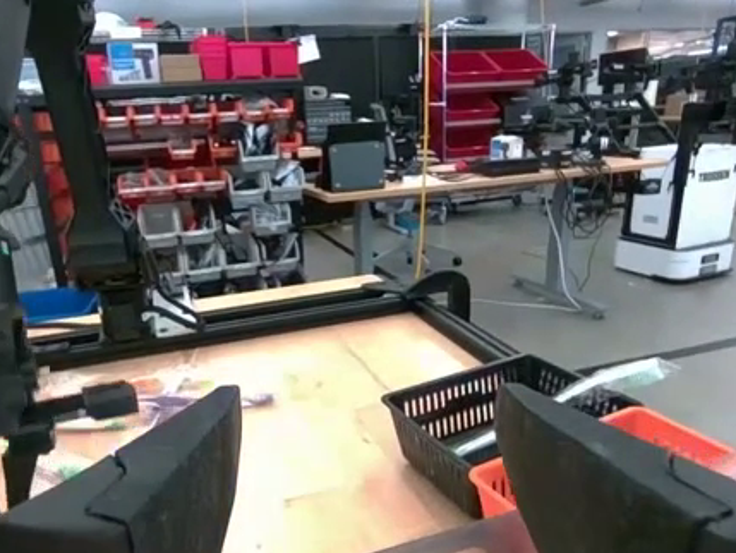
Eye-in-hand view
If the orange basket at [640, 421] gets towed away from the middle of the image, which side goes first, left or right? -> right
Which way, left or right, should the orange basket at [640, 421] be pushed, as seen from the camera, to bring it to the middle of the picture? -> left
